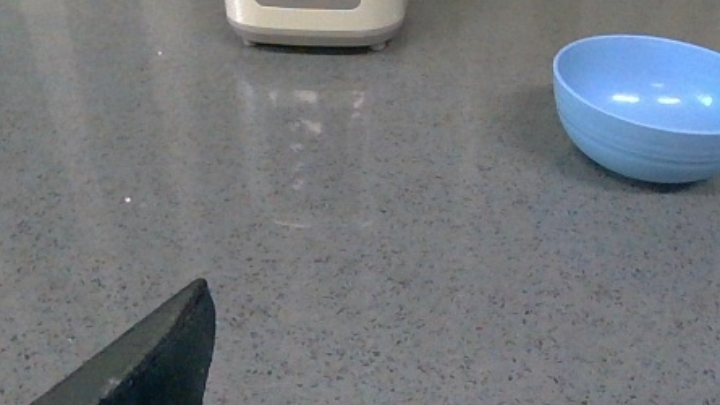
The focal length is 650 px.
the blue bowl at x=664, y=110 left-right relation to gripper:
Right
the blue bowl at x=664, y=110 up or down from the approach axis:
Down
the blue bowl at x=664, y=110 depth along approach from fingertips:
32.6 centimetres
